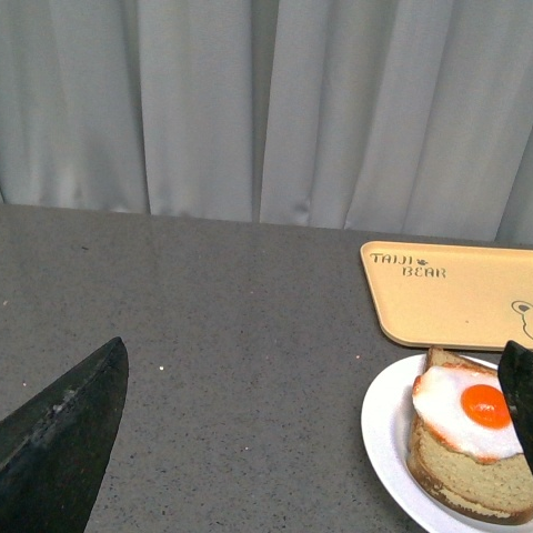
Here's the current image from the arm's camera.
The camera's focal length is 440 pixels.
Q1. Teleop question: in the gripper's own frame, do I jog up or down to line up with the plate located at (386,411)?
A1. Down.

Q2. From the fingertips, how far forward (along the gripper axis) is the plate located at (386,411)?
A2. Roughly 206 millimeters.

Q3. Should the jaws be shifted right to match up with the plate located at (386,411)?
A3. Yes.

